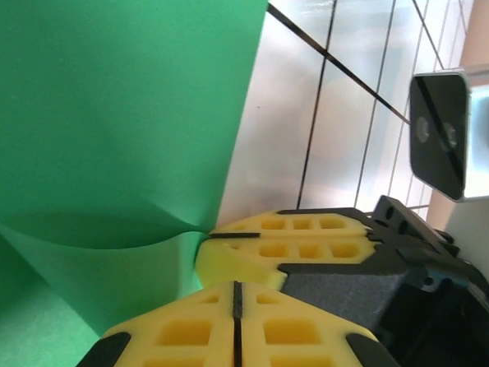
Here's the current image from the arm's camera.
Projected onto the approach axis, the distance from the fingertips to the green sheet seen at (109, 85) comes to 1.0 inches.
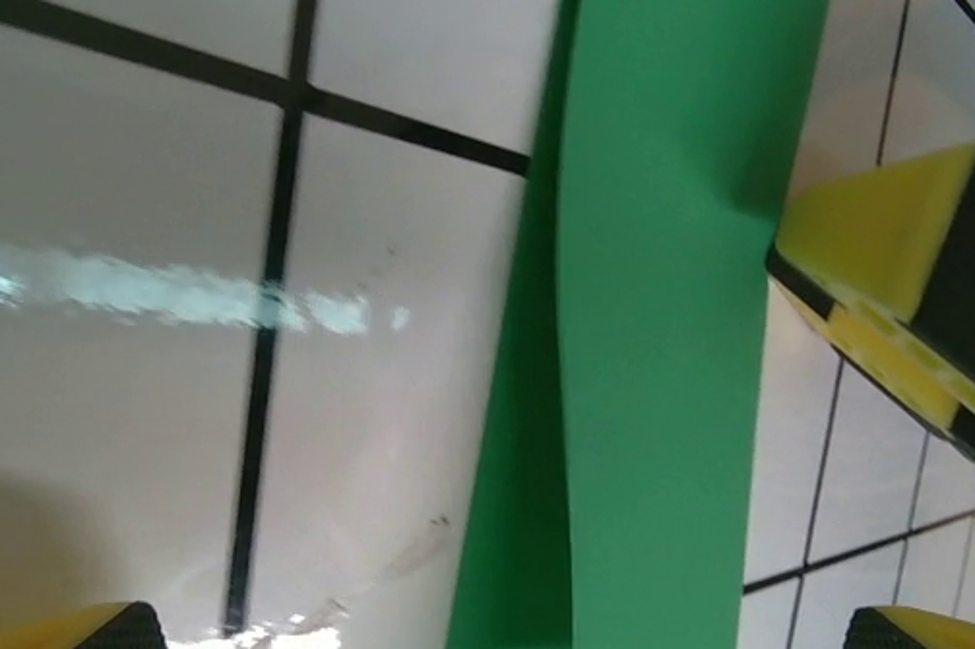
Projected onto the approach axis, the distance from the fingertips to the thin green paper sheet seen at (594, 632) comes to 2.4 inches.
